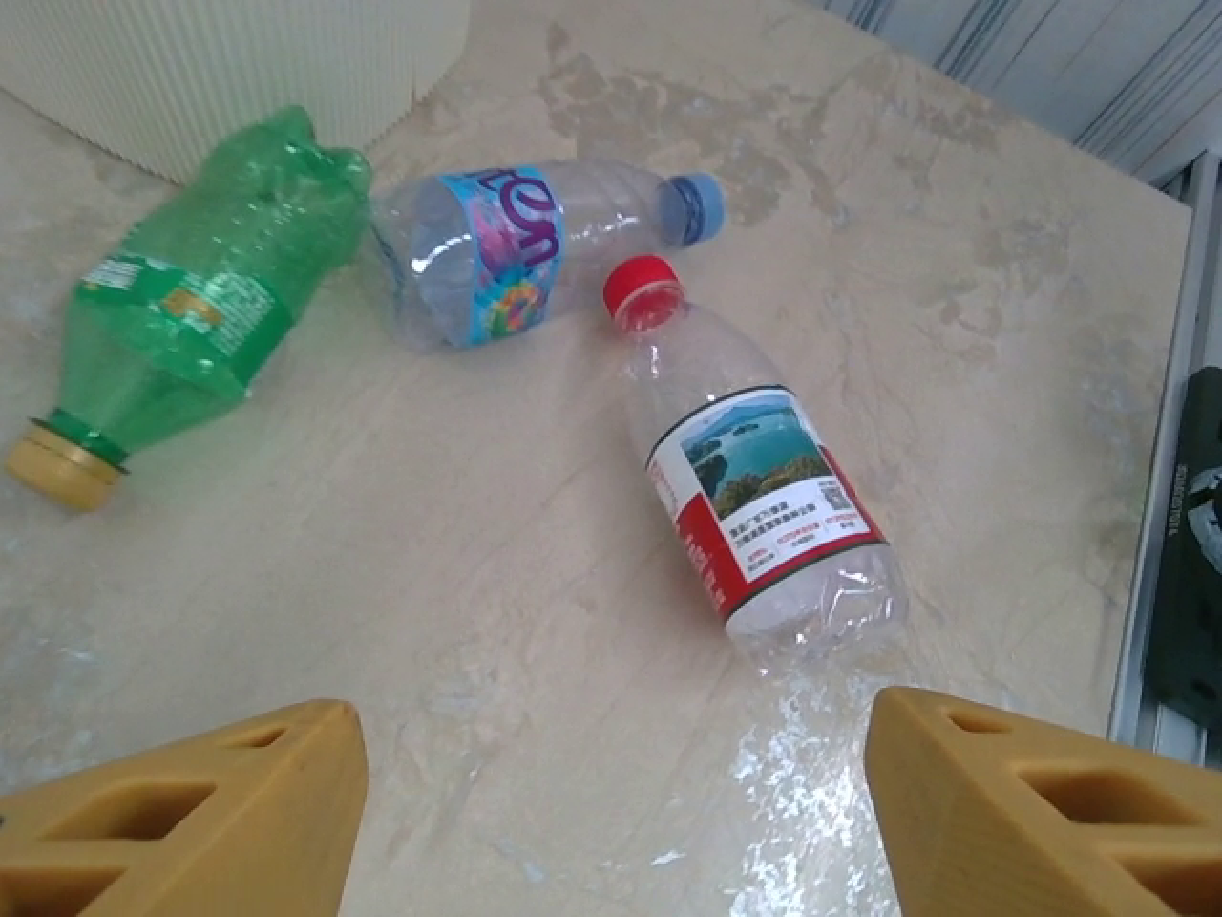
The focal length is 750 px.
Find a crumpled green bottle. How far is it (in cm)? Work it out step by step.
Pixel: (189, 323)
Opposite edges: (44, 490), (316, 140)
Size in pixels = √((316 − 44)² + (490 − 140)²) = 443 px
Actual size ≈ 15.5 cm
Distance from the camera = focal length × actual size ÷ size in pixels = 750 × 15.5 ÷ 443 = 26.2 cm
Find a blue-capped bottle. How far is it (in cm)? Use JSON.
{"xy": [516, 237], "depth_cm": 27.1}
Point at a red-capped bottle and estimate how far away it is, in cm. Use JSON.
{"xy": [762, 507], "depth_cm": 23.9}
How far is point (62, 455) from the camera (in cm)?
23.1
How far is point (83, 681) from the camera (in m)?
0.234
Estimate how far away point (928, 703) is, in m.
0.084
